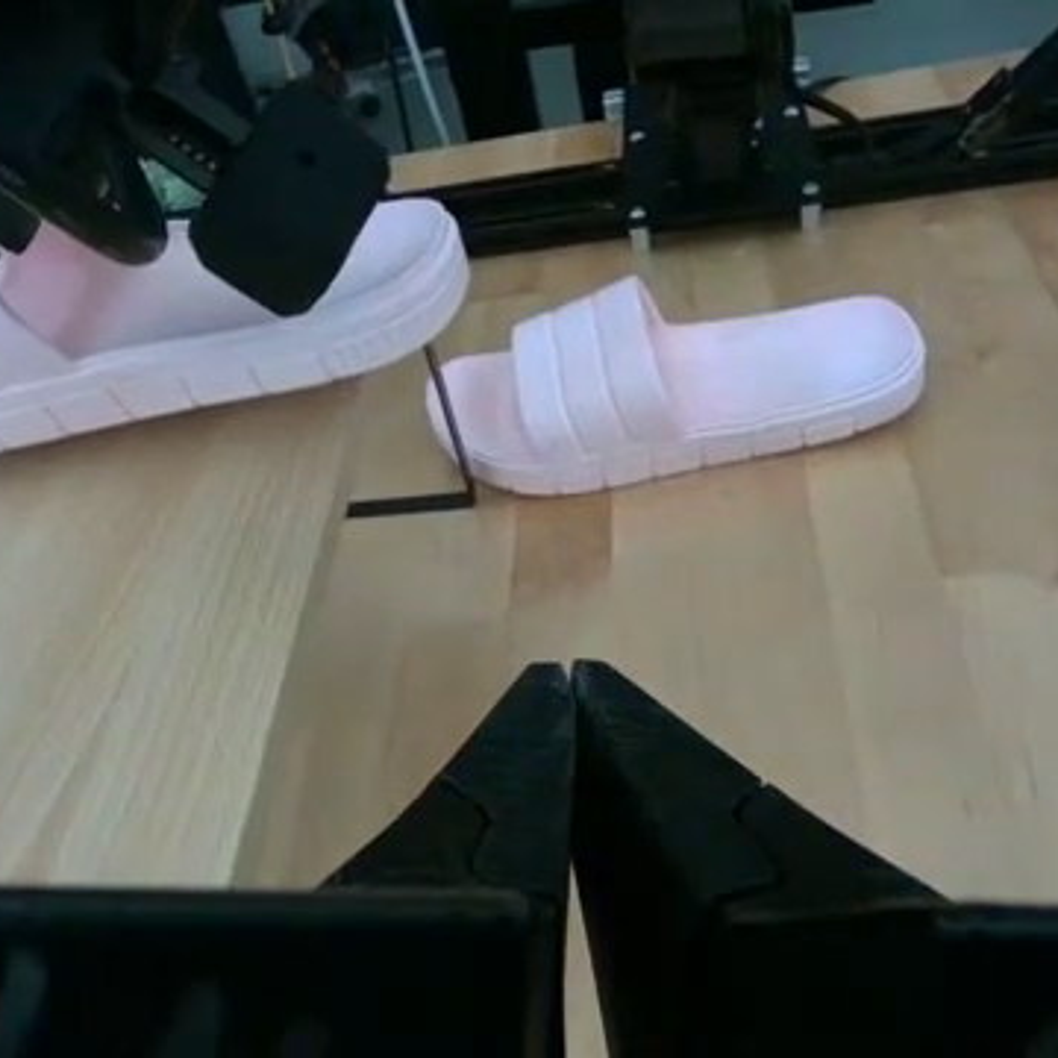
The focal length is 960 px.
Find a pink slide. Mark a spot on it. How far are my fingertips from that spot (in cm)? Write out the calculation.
Where the fingertips would meet: pixel (570, 704), depth: about 11.0 cm
Pink slide: pixel (627, 398), depth: about 45.2 cm
Forward = object depth - fingertip depth = 45.2 - 11.0 = 34.2 cm
Right of the fingertips: about 5.9 cm
Down from the fingertips: about -8.5 cm
Total distance = sqrt(forward^2 + right^2 + down^2) = sqrt(34.2^2 + 5.9^2 + (-8.5)^2) = 35.7 cm
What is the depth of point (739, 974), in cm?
5.3
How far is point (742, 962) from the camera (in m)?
0.053
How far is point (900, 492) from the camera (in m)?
0.435
